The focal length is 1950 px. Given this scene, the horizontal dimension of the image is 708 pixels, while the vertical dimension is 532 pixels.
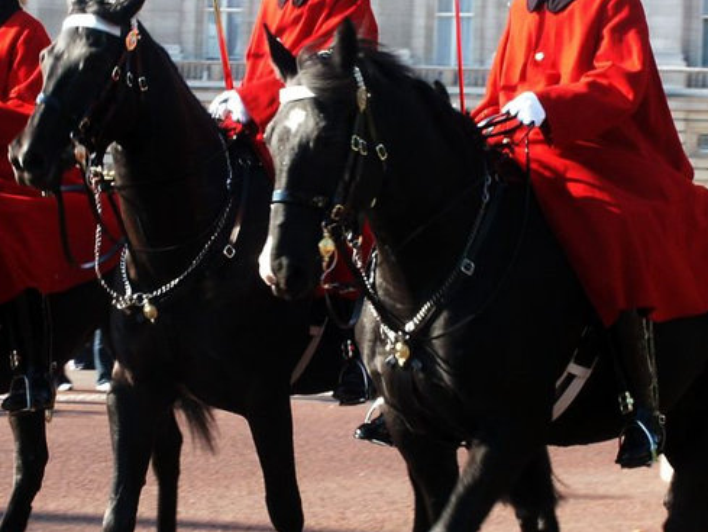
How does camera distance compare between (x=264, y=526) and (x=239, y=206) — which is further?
(x=264, y=526)

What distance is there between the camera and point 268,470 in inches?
287

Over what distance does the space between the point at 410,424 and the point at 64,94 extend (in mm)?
1594

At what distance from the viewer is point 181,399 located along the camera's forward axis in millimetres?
7536

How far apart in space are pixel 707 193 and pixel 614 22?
0.80 meters

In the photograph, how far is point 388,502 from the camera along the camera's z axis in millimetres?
11531

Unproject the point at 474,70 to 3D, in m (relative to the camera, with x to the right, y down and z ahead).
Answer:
(3.14, -5.11, 50.94)

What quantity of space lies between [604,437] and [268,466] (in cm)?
127

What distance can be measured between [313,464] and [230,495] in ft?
6.48

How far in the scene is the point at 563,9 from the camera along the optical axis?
23.0 ft

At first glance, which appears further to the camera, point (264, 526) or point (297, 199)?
point (264, 526)

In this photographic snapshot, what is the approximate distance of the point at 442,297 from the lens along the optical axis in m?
6.12

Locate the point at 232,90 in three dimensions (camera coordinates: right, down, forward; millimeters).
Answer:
(-481, -693, 7697)

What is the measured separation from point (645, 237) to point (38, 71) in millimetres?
3081

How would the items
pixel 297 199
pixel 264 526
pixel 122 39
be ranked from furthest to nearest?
pixel 264 526 > pixel 122 39 > pixel 297 199

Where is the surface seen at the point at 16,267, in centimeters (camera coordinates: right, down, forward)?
(-135, 1, 779)

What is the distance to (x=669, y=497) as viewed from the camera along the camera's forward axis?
7.03m

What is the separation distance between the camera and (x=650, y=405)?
6.59 m

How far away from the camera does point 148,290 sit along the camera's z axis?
704 cm

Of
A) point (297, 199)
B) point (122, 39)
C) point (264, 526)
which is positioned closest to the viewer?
point (297, 199)

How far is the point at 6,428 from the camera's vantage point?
15.4 meters

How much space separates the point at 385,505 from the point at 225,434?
3.65 meters

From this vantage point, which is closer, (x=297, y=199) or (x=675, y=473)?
(x=297, y=199)
